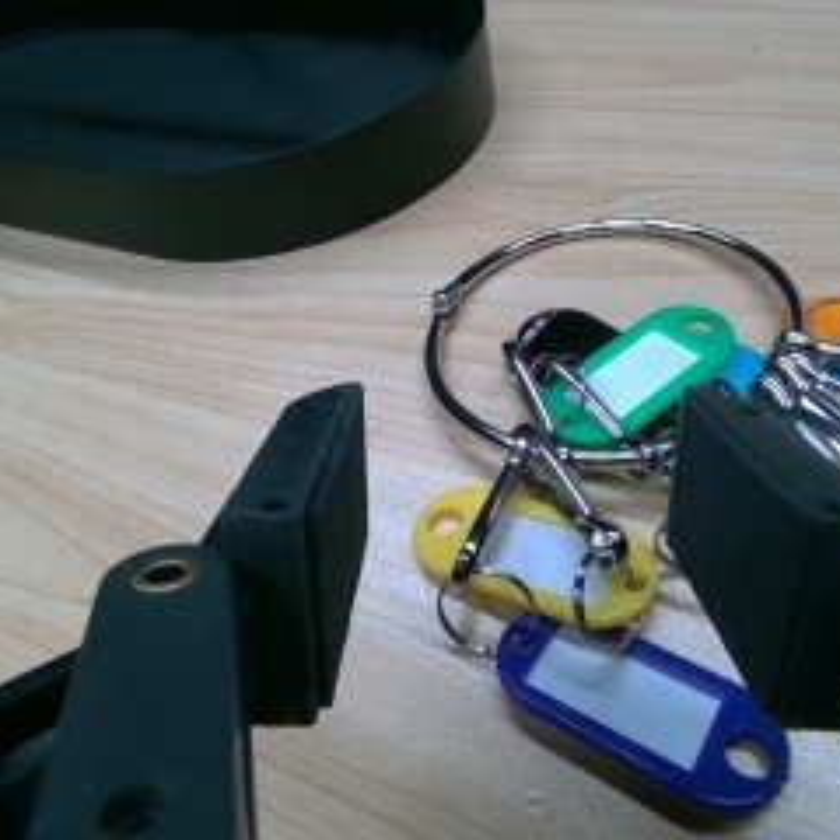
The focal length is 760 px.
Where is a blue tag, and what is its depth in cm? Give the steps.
Pixel: (642, 705)
Endpoints: (508, 626), (783, 787)
Apparent size = √((783 − 508)² + (787 − 626)²) = 319 px
Physical size ≈ 4.8 cm
Depth = focal length × physical size ÷ apparent size = 760 × 4.8 ÷ 319 = 11.4 cm
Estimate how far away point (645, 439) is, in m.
0.149
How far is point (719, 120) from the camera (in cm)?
23.7
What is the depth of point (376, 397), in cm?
18.0
